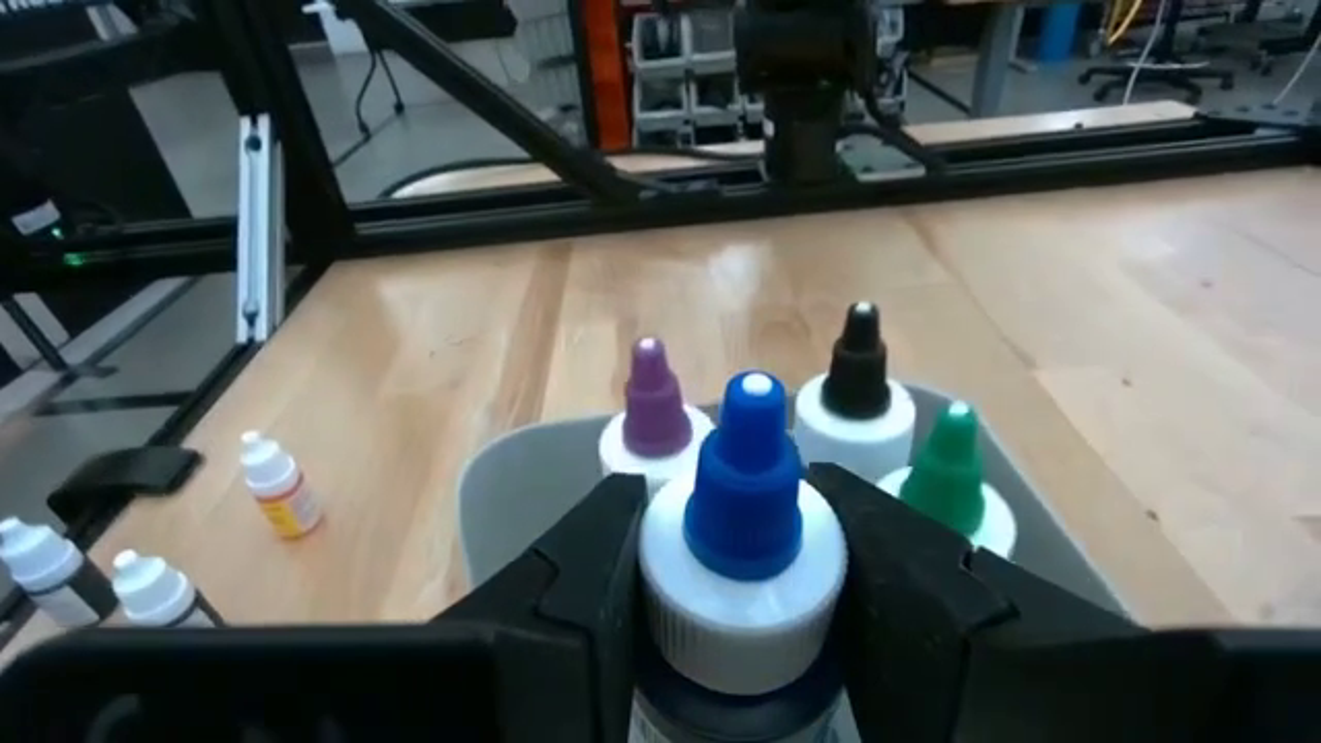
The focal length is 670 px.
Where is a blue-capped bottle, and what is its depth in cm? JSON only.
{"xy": [739, 547], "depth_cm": 7.9}
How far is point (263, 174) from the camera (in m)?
0.431
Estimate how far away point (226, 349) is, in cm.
40.5
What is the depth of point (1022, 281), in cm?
38.1
